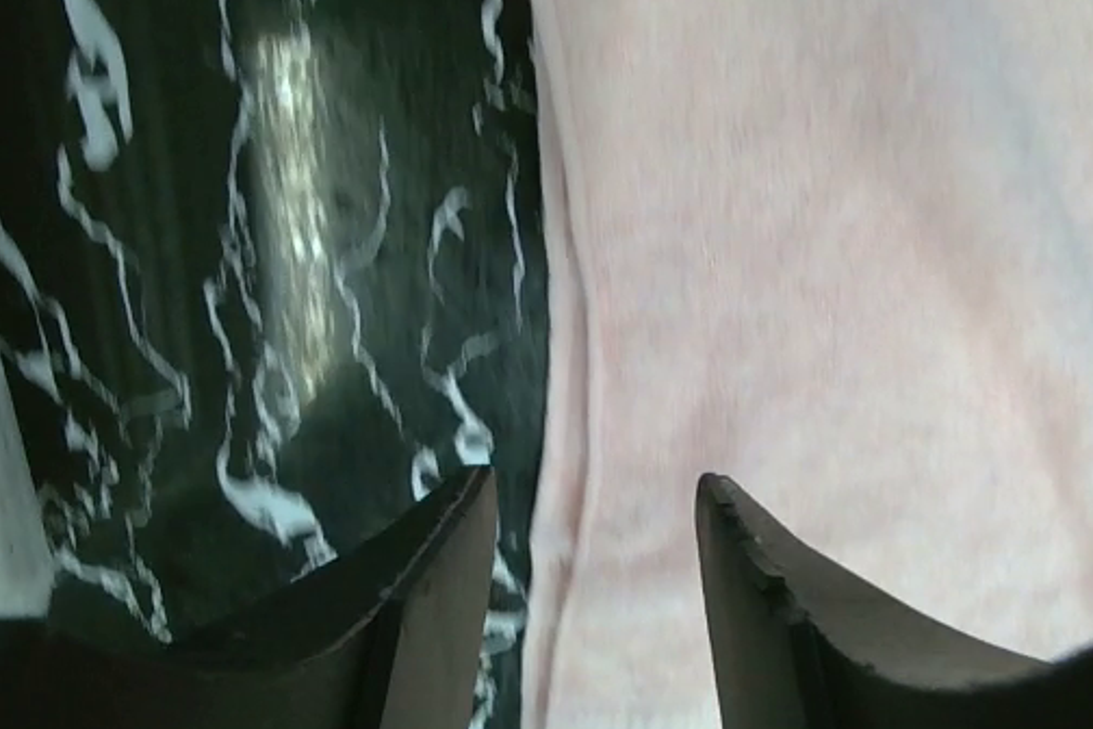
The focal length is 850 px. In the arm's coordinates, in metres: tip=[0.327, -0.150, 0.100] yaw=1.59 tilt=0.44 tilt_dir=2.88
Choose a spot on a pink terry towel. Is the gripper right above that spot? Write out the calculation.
Pink terry towel: at (918, 150)
Spot straight below the gripper: (557, 321)
Gap right in the image ≈ 0.094 m
Gap up in the image ≈ 0.044 m
Image right, in the arm's axes = (cos(yaw), sin(yaw)) = (cos(1.59), sin(1.59)) = (-0.019, 1.000)
Image up, in the arm's axes = (-sin(yaw), cos(yaw)) = (-1.000, -0.019)
Move = gap right * image right + gap up * image up = 0.094 * (-0.019, 1.000) + 0.044 * (-1.000, -0.019) = (-0.046, 0.093) m
Target = tip + move = (0.327, -0.150) + (-0.046, 0.093) = (0.281, -0.057) m
Length of the move = sqrt((-0.046)^2 + 0.093^2) = 0.104 m
Lined up (within 0.02 m)? 0.104 >= 0.02, so no
